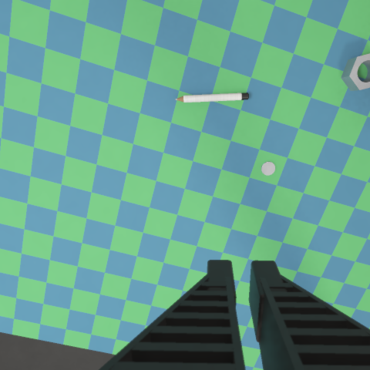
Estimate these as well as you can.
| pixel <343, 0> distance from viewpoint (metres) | 0.295 |
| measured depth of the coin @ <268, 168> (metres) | 0.356 |
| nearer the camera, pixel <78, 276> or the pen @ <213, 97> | pen @ <213, 97> |
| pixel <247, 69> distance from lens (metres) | 0.324 |
